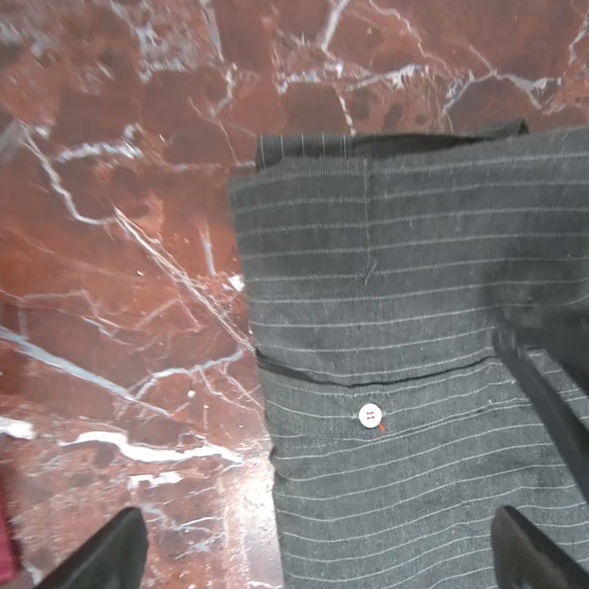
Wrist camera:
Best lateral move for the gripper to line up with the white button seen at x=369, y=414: right.
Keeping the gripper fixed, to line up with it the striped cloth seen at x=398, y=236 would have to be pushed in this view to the left.
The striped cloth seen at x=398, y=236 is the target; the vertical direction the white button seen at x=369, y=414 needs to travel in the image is up.
